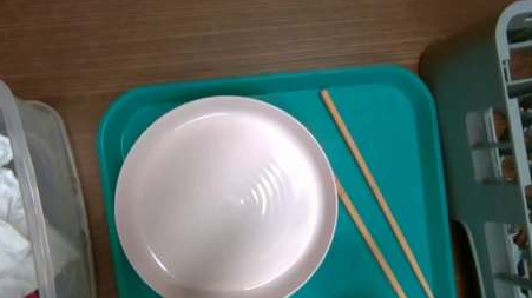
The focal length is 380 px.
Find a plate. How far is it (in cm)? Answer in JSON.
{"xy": [224, 202], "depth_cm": 34.1}
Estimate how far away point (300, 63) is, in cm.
35.6
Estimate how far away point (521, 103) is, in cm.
39.1
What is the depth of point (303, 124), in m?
0.35
